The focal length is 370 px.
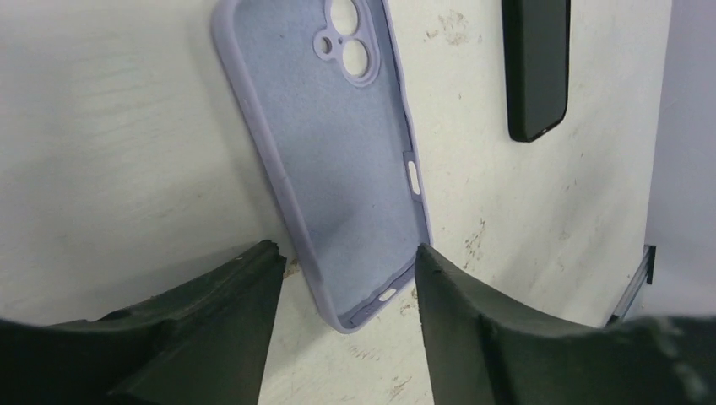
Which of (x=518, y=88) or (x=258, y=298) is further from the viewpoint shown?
(x=518, y=88)

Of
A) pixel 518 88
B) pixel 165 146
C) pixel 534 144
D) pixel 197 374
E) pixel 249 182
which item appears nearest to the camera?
pixel 197 374

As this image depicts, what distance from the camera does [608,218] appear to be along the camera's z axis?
483 mm

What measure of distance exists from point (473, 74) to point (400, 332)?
0.165 m

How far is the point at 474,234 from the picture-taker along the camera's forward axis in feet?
0.849

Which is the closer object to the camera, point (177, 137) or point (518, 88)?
point (177, 137)

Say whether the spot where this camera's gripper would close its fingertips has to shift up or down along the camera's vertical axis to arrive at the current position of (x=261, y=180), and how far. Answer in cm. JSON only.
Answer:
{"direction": "up", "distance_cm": 2.7}

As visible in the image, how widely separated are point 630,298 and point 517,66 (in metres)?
0.632

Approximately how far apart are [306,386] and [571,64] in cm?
33.1

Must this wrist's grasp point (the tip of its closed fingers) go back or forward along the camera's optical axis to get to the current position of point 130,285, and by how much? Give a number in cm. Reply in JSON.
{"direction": "back", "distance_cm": 3.0}

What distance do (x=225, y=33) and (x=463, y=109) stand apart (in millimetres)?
150

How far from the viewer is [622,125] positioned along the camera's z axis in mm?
448

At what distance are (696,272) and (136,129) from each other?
0.916 meters

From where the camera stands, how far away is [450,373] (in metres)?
0.084

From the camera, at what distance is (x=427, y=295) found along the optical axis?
0.112 m

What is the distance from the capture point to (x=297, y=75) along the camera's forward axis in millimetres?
145

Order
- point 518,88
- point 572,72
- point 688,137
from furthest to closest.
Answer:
point 688,137
point 572,72
point 518,88

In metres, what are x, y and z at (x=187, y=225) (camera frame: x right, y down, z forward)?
(-0.059, 0.007, 0.128)

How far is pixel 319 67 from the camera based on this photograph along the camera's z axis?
0.151 m

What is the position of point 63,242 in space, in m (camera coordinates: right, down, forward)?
(-0.086, 0.010, 0.106)

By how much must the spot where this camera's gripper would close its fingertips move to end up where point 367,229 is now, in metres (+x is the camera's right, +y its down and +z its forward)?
(0.011, -0.005, 0.037)

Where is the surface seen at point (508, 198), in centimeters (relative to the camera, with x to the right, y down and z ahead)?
(11.9, -0.6, 28.3)

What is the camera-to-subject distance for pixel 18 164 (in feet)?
0.317

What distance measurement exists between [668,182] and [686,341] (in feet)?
2.632

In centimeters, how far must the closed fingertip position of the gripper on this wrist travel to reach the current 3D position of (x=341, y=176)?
3.7

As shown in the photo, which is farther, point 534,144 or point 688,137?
point 688,137

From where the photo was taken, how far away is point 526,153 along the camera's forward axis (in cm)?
29.0
